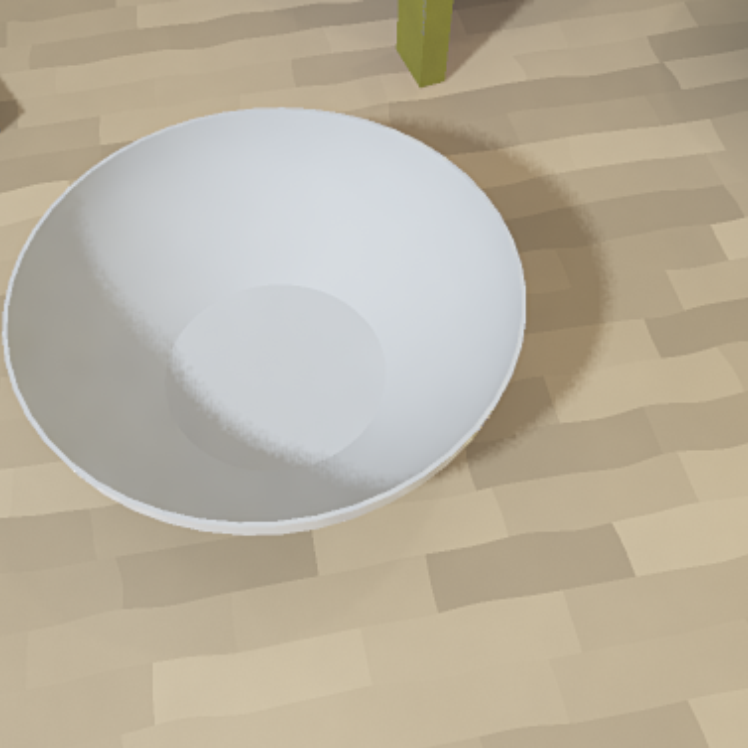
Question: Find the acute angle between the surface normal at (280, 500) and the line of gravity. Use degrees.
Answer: 40

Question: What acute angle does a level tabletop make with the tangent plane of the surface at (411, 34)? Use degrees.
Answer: 90

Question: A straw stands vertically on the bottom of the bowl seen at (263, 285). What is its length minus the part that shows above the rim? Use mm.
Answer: 56

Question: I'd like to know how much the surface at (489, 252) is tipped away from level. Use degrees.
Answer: 68

